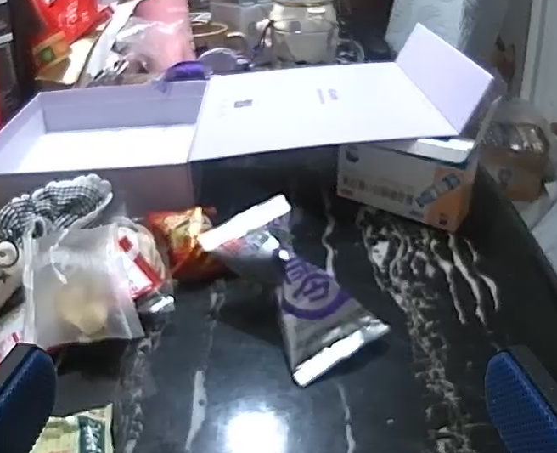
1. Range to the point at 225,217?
~458 mm
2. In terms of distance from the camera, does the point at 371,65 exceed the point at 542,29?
no
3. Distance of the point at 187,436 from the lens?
~272 mm
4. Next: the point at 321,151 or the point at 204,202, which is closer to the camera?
the point at 204,202
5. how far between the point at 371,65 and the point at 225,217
~266 mm
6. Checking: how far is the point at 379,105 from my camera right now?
~475 mm
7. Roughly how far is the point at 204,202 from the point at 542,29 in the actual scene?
~1951 mm
